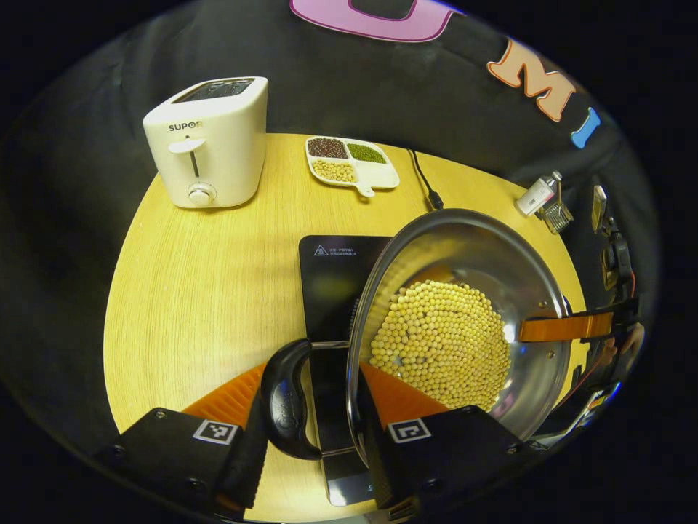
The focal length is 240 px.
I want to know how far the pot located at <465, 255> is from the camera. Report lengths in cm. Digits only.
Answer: 20.4
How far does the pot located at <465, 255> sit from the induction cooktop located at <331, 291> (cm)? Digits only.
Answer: 13.4
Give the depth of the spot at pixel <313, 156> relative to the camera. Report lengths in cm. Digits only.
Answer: 35.1
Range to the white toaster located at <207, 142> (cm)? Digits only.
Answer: 16.6
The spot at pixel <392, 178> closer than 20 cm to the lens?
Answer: No.
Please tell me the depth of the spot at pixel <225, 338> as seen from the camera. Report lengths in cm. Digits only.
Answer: 18.5
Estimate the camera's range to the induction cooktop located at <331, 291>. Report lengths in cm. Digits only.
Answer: 20.8
